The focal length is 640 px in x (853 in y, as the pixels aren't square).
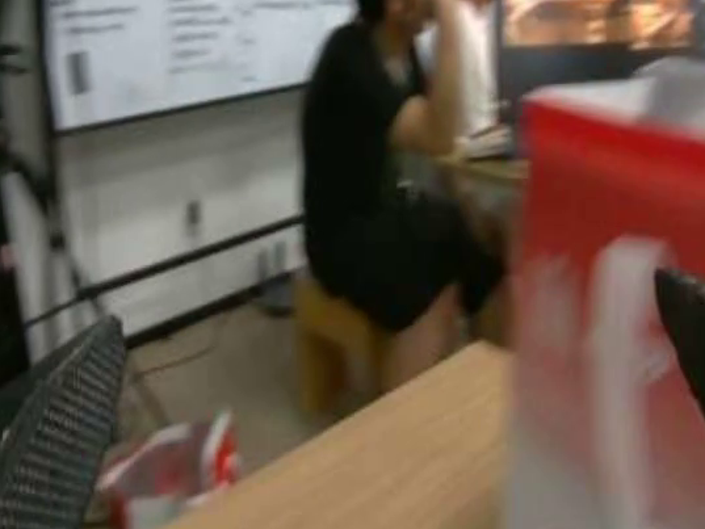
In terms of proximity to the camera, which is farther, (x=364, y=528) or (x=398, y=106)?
(x=398, y=106)

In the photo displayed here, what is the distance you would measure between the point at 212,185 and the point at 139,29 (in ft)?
2.143

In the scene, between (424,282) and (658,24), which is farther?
(424,282)

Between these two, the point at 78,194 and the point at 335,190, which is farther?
the point at 78,194

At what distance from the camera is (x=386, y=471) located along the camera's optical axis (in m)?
0.659

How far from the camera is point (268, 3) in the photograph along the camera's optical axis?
101.09 inches

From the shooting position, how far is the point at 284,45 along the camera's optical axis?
265.0 cm

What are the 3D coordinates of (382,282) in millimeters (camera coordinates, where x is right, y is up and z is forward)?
(86, -41, 1845)

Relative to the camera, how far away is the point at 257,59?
258.6 centimetres

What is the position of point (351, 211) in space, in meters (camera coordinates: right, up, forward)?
(-0.004, 0.111, 1.815)

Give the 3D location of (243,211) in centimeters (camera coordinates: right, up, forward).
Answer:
(-49.9, 17.9, 290.6)

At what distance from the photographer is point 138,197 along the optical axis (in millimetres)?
2589

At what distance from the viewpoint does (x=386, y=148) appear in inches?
67.52

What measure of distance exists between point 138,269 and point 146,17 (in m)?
0.798

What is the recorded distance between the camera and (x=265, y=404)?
2336 mm

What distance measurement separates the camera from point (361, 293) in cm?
187.9

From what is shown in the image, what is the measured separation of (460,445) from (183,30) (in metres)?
2.014

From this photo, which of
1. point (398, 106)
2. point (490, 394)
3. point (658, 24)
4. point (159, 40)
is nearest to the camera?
point (490, 394)

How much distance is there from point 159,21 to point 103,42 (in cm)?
21.8

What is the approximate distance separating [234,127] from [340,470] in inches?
89.33

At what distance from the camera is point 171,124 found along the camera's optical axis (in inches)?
102.72

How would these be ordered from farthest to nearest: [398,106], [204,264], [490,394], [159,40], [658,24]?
[204,264] > [159,40] > [398,106] > [658,24] > [490,394]

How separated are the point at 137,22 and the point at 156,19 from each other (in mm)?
73
